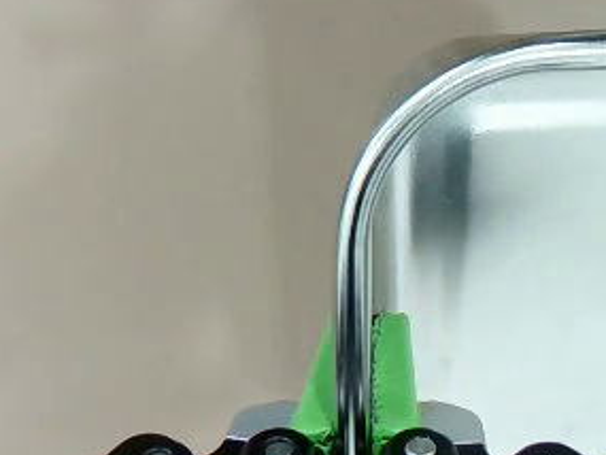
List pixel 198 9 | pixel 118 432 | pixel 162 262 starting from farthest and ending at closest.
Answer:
1. pixel 118 432
2. pixel 162 262
3. pixel 198 9

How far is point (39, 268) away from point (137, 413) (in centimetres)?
9.0

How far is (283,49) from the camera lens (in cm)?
34.5

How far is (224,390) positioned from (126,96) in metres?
0.15

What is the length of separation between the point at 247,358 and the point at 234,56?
14.8cm

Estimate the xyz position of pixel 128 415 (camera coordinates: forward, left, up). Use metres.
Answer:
(0.391, 0.091, -0.099)

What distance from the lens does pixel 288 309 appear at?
0.38 metres

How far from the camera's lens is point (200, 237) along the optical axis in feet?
1.20

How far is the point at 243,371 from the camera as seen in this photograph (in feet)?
1.26

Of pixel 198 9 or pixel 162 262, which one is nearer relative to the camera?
pixel 198 9

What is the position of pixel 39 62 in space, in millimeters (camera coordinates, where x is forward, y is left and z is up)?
(347, 126, 76)

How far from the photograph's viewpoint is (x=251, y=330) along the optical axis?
1.241 feet

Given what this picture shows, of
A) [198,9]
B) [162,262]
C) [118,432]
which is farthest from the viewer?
[118,432]

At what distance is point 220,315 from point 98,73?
0.428 ft

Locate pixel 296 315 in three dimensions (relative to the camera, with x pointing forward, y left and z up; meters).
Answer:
(0.376, 0.003, -0.043)

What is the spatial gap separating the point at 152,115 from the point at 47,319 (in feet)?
0.39

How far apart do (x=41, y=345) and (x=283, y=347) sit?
0.12 m

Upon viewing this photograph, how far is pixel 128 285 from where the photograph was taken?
37.3cm

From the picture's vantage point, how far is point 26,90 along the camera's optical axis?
350 millimetres

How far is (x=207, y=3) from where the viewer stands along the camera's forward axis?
340mm

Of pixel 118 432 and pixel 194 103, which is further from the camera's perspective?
pixel 118 432

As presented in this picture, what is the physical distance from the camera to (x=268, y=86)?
1.145ft
